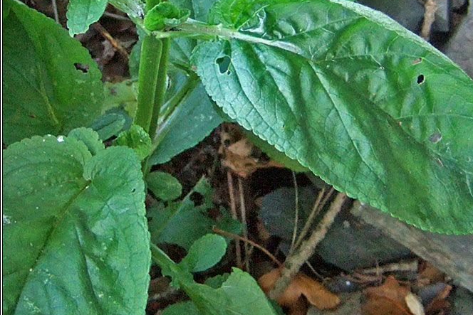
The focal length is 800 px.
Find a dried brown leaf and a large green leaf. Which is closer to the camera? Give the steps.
Dried brown leaf: pixel (299, 290), depth ≈ 35.0 cm
Large green leaf: pixel (362, 107), depth ≈ 25.5 cm
Compare the depths: 25.5 < 35.0
Closer to the camera: large green leaf
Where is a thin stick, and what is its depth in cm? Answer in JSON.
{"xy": [306, 248], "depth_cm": 35.1}
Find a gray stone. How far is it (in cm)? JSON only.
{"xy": [397, 6], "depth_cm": 36.4}
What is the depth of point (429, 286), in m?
0.361
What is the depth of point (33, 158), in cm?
26.2
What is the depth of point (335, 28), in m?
0.259
